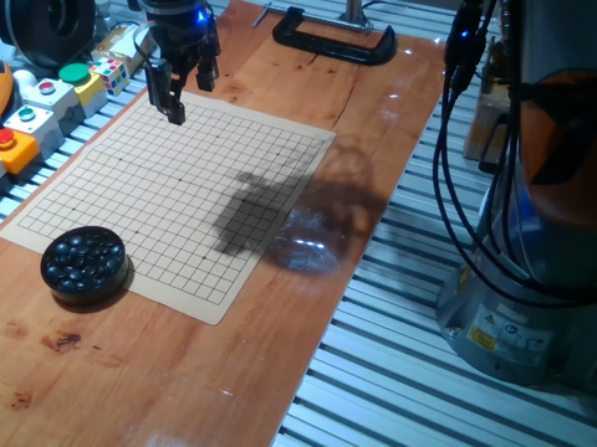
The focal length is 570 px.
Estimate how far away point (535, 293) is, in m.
0.662
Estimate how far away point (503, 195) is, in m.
0.706
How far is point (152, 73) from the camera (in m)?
0.738
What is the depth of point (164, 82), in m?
0.743
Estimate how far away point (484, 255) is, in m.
0.704
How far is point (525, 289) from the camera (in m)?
0.666
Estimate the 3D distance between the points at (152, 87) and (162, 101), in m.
0.021
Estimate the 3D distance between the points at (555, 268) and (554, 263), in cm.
0.6
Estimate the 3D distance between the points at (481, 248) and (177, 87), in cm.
44.8
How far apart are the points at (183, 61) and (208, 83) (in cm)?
10.0
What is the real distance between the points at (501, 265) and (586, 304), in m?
0.104
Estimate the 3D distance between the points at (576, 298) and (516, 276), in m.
0.069
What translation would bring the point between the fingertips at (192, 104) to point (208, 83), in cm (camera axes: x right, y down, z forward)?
2.2, -3.5, 1.5
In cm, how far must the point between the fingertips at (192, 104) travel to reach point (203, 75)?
4.9
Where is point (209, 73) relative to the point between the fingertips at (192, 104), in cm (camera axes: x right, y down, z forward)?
2.6, -4.6, 0.0
